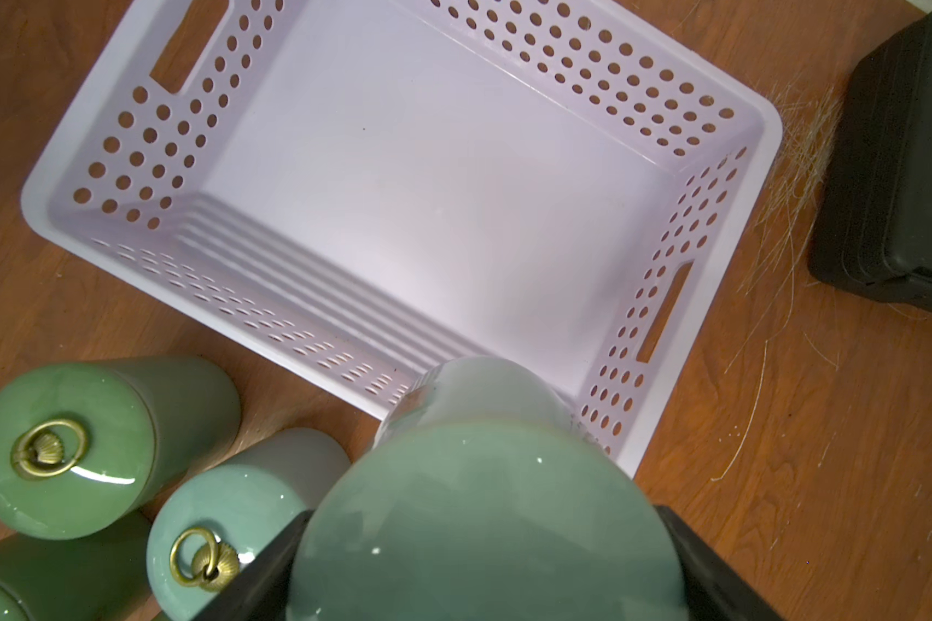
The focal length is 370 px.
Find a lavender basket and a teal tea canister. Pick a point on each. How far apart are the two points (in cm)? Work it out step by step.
Lavender basket: pixel (432, 171), depth ≈ 27.6 cm
Teal tea canister: pixel (483, 546), depth ≈ 6.2 cm
Gap in the image plane ≈ 14.6 cm
Depth gap = 27.6 - 6.2 = 21.4 cm
Total distance = √(gap in the image plane² + depth gap²) = √(14.6² + 21.4²) = 25.9 cm
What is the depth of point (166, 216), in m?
0.24
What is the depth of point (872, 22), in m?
0.32
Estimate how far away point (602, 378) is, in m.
0.26
